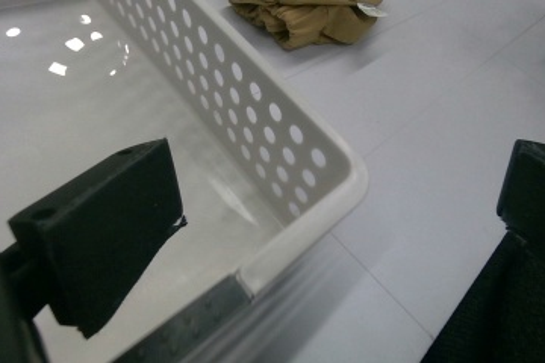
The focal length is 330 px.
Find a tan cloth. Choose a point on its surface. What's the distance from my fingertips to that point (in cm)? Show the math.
Where the fingertips would meet: pixel (329, 167), depth ~ 10.8 cm
Tan cloth: pixel (302, 21), depth ~ 25.7 cm
Ahead = object depth - fingertip depth = 25.7 - 10.8 = 14.9 cm
Right of the fingertips ~ -1.5 cm
Down from the fingertips ~ -12.1 cm
Straight-line distance = sqrt(ahead**2 + right**2 + down**2) = sqrt(14.9**2 + (-1.5)**2 + (-12.1)**2) = 19.3 cm
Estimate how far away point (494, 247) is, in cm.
22.6
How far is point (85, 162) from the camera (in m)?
0.190
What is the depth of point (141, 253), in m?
0.074
